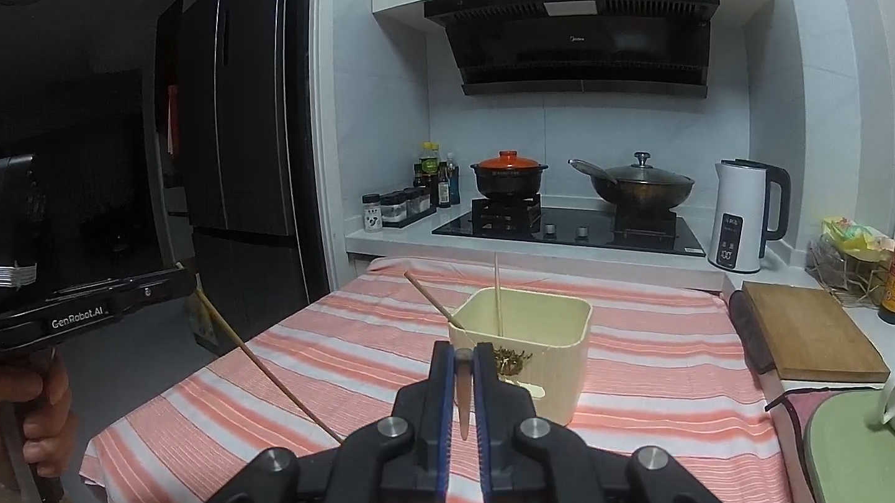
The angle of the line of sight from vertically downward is 72°.
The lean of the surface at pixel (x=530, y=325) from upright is 4°.
